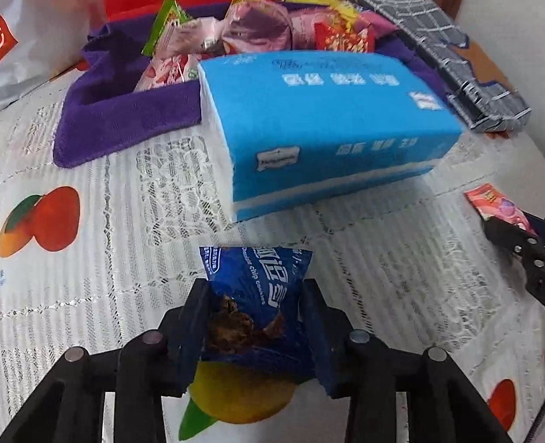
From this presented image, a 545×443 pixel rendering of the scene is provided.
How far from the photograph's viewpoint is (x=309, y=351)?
0.350 feet

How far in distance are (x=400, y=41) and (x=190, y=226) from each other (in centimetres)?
30.5

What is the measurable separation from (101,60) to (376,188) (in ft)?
0.779

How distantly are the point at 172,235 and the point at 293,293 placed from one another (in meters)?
0.074

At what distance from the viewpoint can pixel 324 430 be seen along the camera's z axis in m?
0.097

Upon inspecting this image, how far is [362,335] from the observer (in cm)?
7.8

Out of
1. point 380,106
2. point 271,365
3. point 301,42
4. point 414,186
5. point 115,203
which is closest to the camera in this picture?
point 271,365

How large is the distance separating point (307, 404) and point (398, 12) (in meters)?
0.536

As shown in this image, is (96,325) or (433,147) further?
(433,147)

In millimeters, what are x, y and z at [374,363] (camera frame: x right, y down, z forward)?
(30, 40, 65)

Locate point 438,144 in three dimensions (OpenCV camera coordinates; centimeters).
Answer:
(10.6, -4.8, 14.3)

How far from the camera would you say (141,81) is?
0.588 feet

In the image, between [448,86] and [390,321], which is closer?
[390,321]

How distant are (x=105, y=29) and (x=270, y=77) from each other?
21.7cm

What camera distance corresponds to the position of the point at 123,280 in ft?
0.409

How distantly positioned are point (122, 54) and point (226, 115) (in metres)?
0.210

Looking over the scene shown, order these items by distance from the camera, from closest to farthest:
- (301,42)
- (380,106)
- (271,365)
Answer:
(271,365) < (380,106) < (301,42)

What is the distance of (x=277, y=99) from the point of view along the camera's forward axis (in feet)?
0.380

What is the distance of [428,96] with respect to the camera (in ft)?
0.465

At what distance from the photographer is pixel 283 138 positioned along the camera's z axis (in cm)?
10.6

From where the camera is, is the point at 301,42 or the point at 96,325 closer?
the point at 96,325

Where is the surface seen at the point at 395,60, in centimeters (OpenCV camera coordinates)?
(9.7, -12.3, 16.5)

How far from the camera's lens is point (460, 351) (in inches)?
4.70
